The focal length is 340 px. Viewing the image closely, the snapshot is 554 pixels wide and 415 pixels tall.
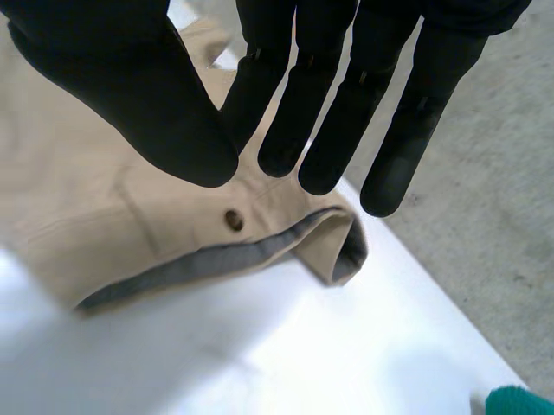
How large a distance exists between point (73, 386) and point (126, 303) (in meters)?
0.046

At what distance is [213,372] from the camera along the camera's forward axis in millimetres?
184

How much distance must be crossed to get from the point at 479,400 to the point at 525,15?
550 millimetres

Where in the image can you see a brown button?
(234,220)

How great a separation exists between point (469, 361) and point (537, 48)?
46.9 centimetres

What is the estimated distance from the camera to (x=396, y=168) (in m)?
0.121

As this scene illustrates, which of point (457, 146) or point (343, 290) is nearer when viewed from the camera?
point (343, 290)

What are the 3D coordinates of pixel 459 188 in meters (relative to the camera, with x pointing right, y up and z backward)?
(0.317, 0.028, -0.579)

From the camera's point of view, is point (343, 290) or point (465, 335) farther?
point (465, 335)

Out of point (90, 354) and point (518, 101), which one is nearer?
point (90, 354)

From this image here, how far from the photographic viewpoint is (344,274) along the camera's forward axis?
34.1cm

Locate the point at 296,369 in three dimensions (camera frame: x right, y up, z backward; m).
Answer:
(0.015, -0.109, -0.224)

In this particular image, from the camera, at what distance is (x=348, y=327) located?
0.992ft

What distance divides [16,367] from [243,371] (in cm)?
11.1

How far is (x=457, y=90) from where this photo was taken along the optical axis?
568mm

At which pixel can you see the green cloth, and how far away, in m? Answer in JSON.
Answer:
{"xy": [518, 401], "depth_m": 0.318}

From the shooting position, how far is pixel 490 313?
1.872ft

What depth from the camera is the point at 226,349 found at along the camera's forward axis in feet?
0.654

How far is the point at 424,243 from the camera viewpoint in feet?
2.017
